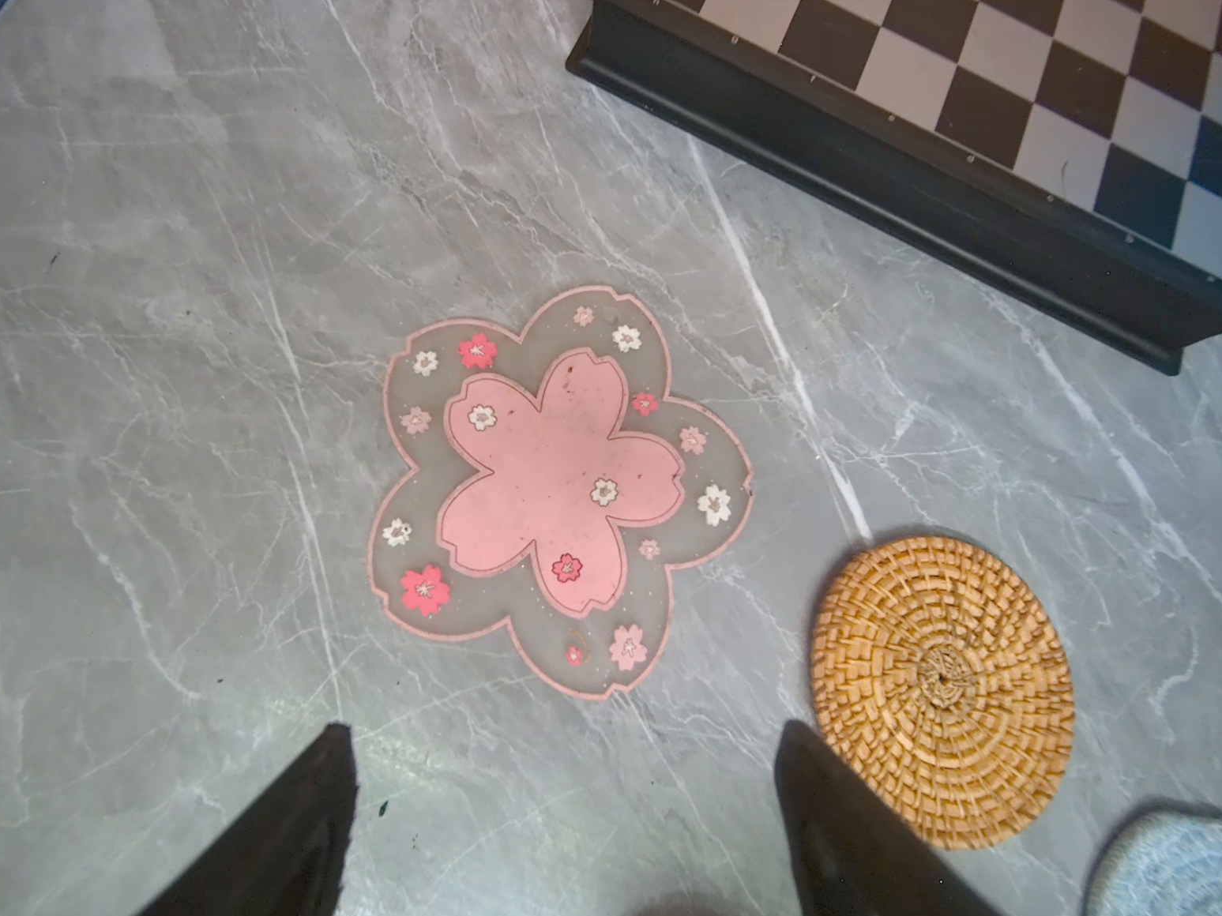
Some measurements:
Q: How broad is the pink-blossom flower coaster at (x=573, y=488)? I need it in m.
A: 0.147 m
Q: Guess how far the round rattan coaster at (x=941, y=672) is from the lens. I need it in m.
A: 0.207 m
